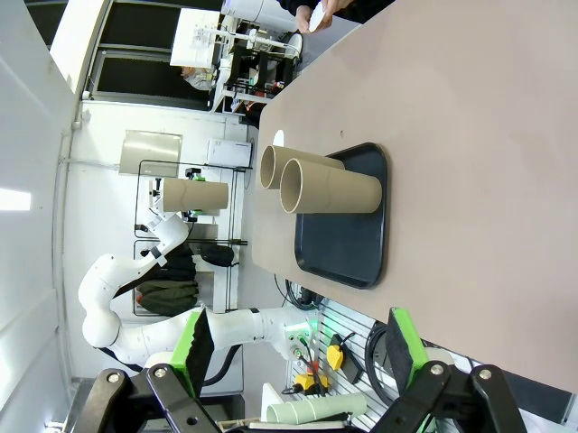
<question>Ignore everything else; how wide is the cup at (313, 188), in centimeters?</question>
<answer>7.1 cm</answer>
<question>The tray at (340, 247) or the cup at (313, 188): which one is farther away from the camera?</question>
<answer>the tray</answer>
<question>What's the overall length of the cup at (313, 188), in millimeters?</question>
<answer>171 mm</answer>
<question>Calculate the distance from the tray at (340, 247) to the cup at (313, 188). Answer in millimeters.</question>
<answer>215 mm</answer>
